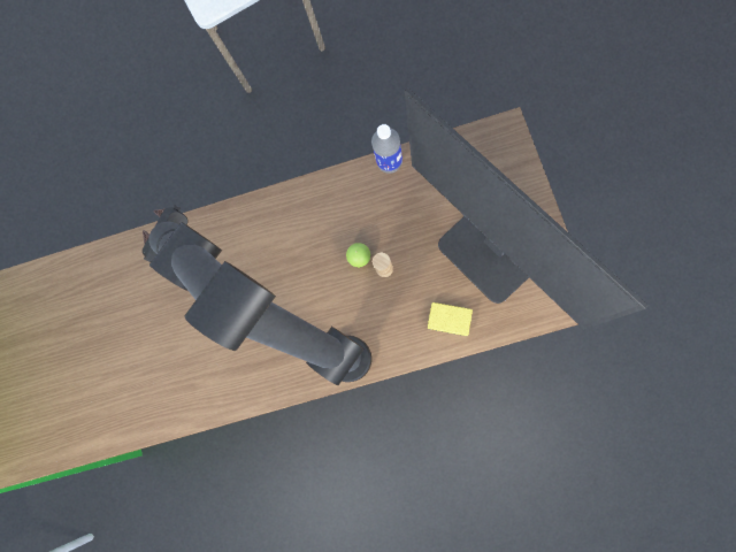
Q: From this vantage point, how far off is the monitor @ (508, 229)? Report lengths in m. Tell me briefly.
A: Estimated at 1.01 m.
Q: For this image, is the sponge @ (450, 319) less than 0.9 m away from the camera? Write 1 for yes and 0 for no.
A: 0
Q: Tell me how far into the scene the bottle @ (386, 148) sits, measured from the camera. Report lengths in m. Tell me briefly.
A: It's roughly 1.21 m from the lens.
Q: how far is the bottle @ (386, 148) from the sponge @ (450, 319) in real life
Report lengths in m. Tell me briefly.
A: That's roughly 0.43 m.
